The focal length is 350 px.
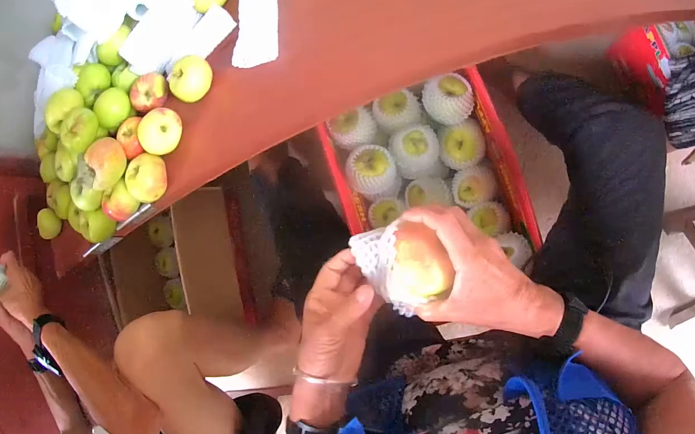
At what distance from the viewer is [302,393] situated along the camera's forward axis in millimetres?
282

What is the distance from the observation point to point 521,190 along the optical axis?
0.46m

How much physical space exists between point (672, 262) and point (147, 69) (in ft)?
3.58

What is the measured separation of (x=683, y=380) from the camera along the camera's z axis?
175 mm

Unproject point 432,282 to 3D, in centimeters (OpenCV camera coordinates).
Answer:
(7.1, 5.5, 28.3)

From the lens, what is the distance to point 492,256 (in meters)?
0.26

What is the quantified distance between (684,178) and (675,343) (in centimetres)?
41.3

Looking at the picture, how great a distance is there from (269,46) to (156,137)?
182 millimetres

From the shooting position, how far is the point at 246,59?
0.38 metres

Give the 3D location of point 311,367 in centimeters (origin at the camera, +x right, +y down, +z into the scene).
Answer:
(-3.3, 12.9, 27.8)

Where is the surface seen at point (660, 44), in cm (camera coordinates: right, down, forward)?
(53.5, -32.7, 36.1)

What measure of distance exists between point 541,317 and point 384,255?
14.7cm

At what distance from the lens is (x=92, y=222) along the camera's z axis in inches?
17.15

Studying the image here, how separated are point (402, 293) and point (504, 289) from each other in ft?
0.29

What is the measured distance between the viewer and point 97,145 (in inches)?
14.53

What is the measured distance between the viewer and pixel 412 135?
0.51m

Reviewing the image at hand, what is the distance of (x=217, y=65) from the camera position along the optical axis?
430 millimetres

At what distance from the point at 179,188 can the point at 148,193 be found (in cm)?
5.6
